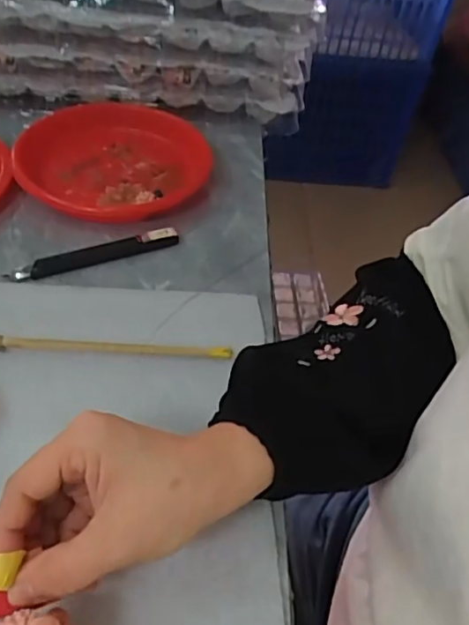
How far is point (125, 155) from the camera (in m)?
0.533
